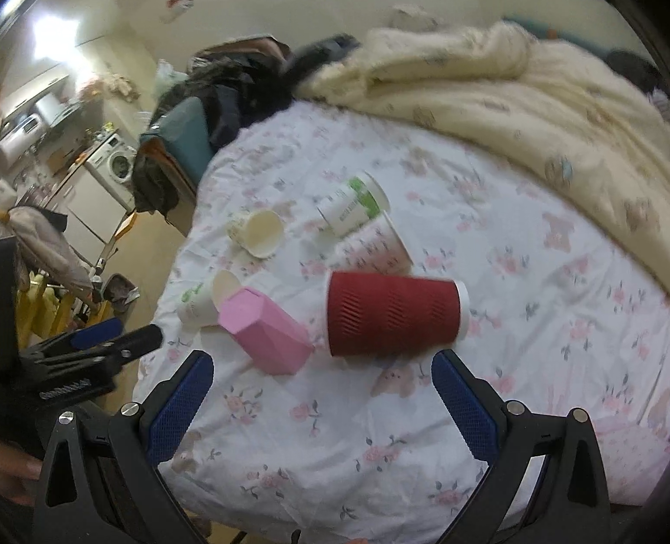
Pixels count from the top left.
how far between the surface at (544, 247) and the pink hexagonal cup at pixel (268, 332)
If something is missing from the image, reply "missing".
about 326 mm
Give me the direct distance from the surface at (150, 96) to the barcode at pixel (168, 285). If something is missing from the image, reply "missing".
missing
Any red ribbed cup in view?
yes
